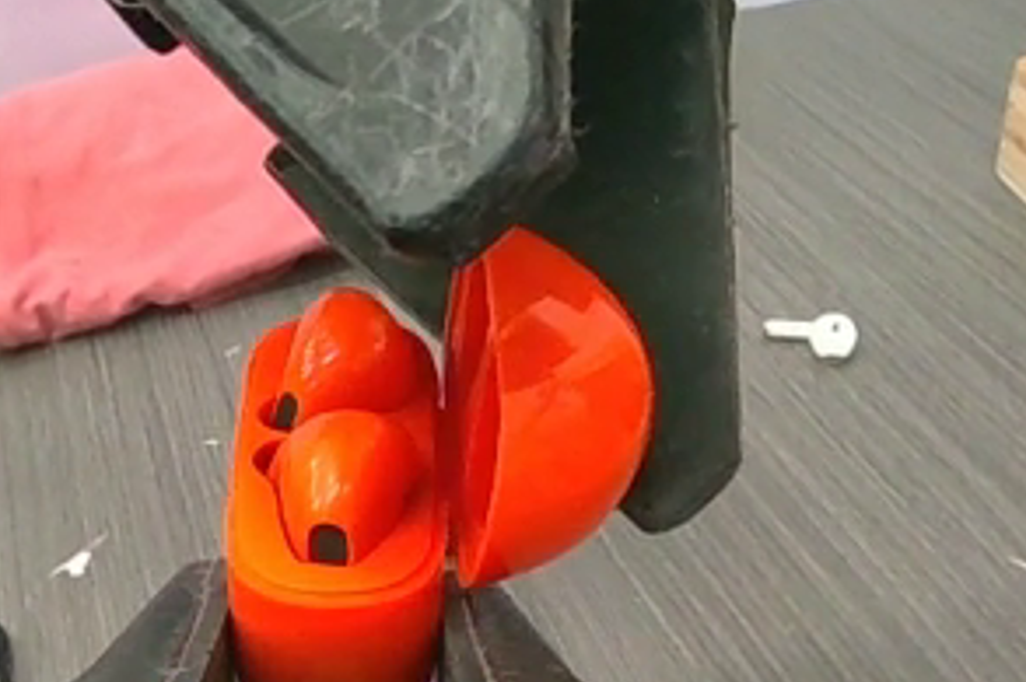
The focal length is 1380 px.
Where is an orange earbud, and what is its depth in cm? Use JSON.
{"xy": [348, 473], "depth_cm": 12.2}
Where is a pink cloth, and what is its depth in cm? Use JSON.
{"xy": [106, 194], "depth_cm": 57.9}
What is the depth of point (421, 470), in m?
0.128
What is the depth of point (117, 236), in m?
0.565
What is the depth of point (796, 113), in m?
0.633
